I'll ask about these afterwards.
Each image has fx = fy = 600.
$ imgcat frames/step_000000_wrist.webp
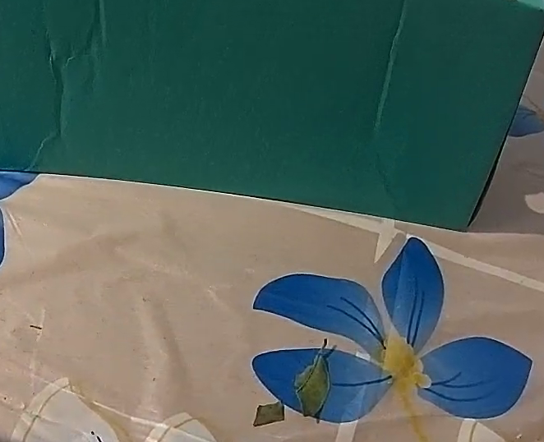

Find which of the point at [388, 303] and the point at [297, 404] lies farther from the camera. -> The point at [388, 303].
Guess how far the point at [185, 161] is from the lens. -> About 0.250 m.
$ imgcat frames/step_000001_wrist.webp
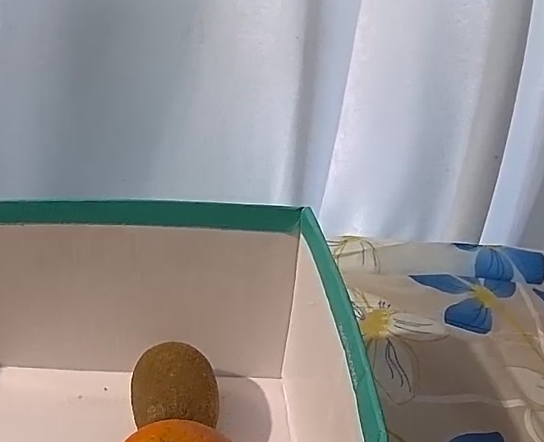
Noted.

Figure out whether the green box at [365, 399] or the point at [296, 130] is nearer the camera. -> The green box at [365, 399].
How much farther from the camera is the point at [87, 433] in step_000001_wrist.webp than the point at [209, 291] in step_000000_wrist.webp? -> 0.068 m.
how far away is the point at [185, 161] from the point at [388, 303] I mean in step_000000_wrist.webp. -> About 0.099 m.
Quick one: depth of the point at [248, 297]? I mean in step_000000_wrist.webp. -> About 0.222 m.
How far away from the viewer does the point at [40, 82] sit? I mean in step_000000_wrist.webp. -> About 0.225 m.
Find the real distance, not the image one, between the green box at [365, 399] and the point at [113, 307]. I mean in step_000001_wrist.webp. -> About 0.175 m.
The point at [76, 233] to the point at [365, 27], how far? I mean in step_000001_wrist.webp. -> About 0.284 m.
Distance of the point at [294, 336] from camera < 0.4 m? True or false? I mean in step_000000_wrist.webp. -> True.
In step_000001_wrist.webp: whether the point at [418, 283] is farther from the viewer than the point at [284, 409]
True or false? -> True.
